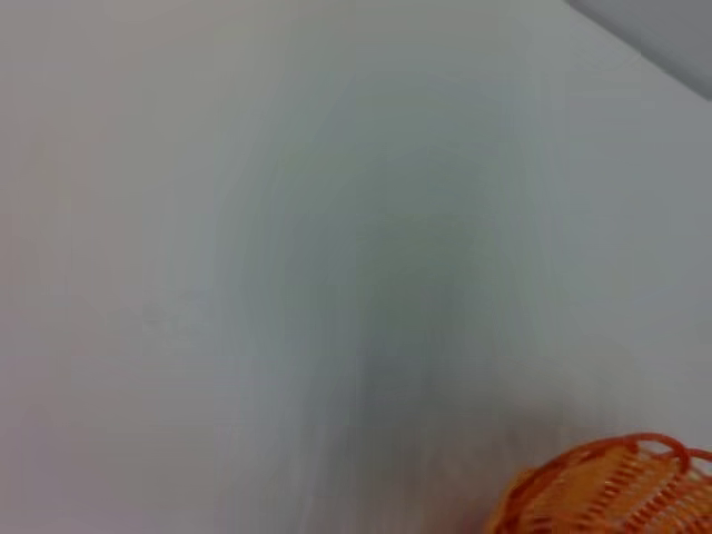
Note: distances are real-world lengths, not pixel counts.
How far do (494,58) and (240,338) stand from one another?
19.6cm

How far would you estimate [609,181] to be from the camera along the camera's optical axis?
36.1cm

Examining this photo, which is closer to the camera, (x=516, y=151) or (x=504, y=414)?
(x=504, y=414)

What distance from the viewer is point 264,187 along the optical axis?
0.239m

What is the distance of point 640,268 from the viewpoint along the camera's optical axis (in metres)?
0.357

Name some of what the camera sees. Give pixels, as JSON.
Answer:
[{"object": "basket", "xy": [605, 488]}]

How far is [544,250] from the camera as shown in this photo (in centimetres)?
31.4

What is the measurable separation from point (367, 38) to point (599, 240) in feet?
0.510

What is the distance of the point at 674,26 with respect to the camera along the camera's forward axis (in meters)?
0.398

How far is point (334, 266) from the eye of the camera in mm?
246

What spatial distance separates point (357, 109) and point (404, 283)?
7.1cm

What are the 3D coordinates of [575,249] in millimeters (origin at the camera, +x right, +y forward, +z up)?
(109, 328, 10)

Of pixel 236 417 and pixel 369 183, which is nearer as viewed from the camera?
pixel 236 417

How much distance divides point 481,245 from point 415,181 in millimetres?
41

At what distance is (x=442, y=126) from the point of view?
0.965 ft

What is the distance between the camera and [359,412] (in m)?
0.237

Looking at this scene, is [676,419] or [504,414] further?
[676,419]

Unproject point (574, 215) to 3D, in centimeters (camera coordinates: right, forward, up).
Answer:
(11.1, 33.5, 2.7)
